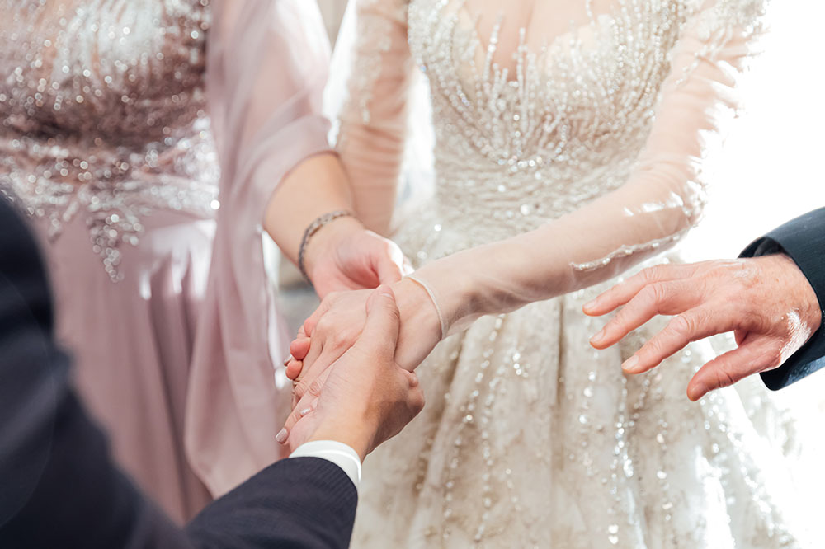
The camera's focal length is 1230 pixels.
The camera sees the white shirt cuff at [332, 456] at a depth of 115.8 centimeters.
